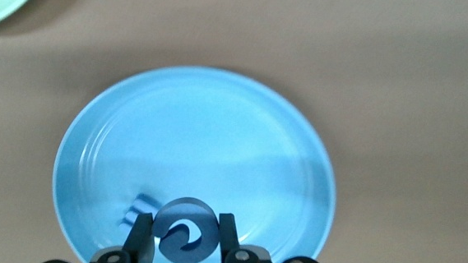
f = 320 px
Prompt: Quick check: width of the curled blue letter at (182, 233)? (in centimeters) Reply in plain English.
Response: Looks like 3.1cm.

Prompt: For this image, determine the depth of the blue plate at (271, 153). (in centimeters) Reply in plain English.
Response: The camera is 22.9cm from the blue plate at (271, 153).

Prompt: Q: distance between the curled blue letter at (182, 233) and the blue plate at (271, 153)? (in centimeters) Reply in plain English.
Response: It comes to 10.4cm.

